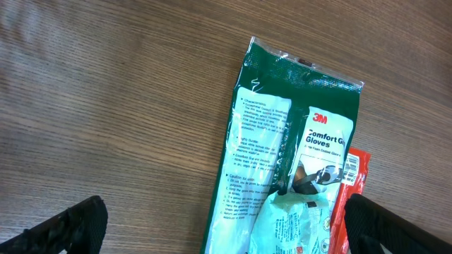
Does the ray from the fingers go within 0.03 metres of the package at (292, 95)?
no

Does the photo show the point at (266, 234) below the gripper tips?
yes

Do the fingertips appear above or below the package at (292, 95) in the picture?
below

